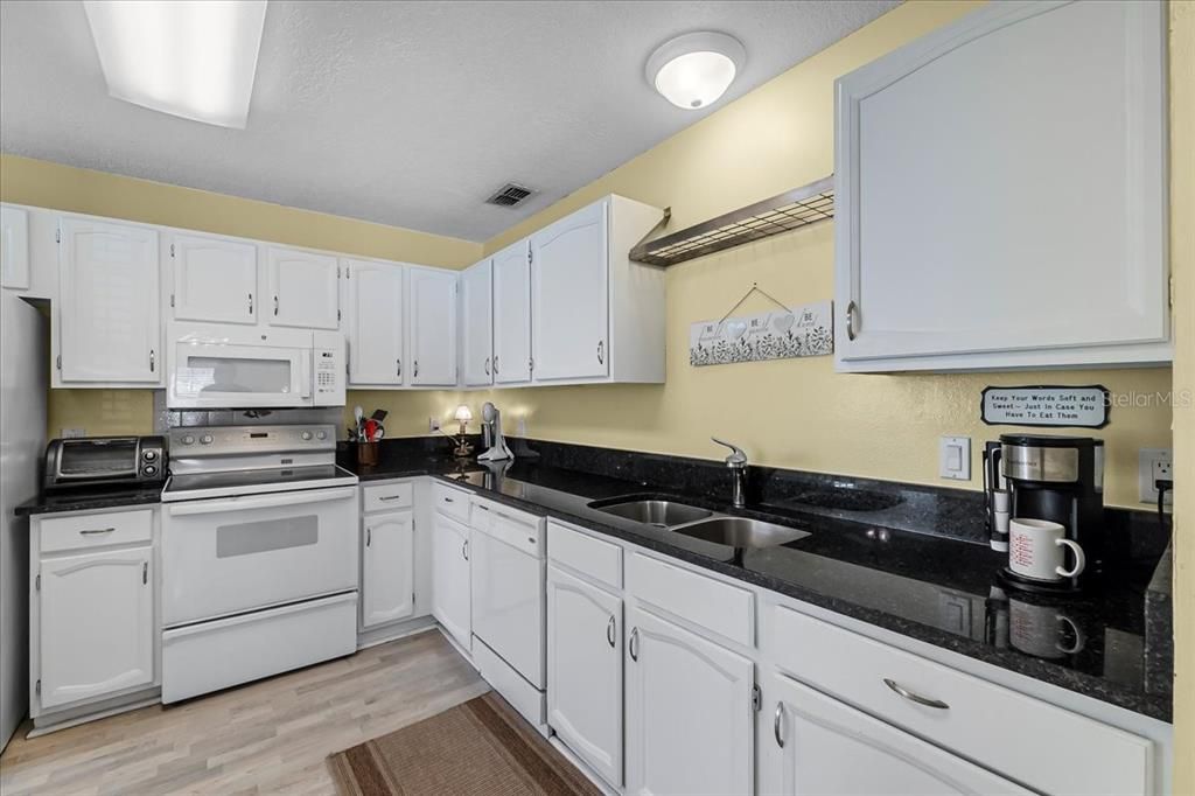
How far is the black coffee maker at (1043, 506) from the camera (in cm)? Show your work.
Edge pixels: (1045, 434), (1045, 587)
Real size: about 32.5 cm
Size in pixels = 587 - 434 = 153 px
Focal length: about 540 px
Depth = focal length * real size / size in pixels = 540 * 32.5 / 153 = 114.7 cm
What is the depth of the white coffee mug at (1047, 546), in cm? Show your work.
Edge pixels: (1008, 551), (1084, 551)
Real size: about 15.4 cm
Size in pixels = 1084 - 1008 = 76 px
Depth = focal length * real size / size in pixels = 540 * 15.4 / 76 = 109.4 cm
